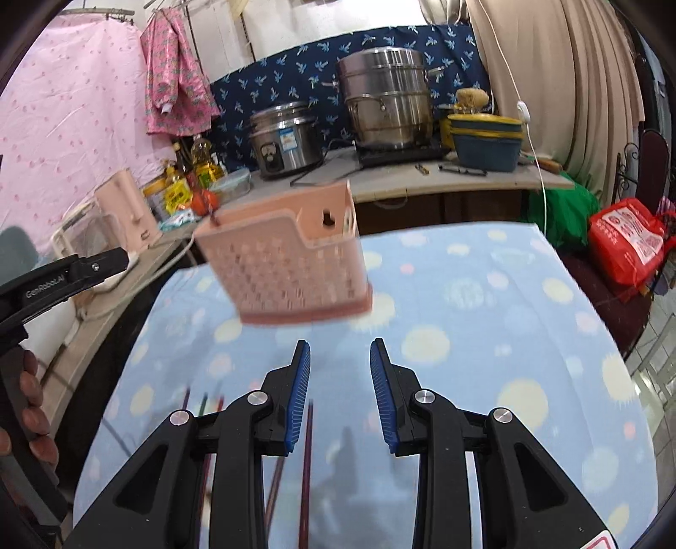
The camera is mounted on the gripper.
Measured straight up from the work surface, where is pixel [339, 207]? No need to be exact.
5 inches
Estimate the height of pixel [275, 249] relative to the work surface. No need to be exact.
4 inches
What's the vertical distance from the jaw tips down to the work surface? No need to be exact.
5 inches
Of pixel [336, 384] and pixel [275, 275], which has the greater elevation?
pixel [275, 275]
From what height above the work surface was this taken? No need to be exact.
9 inches
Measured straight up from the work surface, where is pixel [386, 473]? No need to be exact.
0 inches
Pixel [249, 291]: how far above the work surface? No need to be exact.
2 inches
